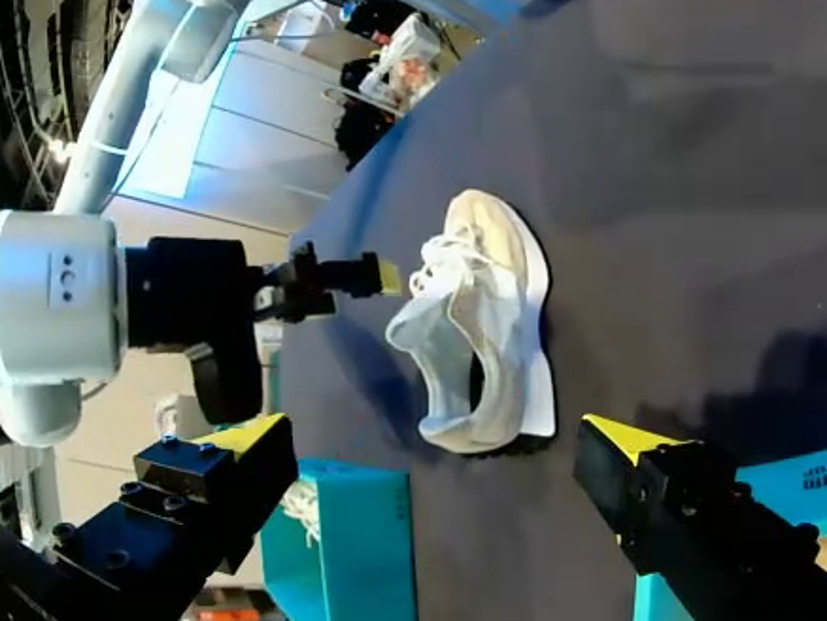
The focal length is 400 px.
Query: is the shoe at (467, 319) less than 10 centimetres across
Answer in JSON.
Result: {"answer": false}
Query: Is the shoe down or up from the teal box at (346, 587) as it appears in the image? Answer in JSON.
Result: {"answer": "up"}
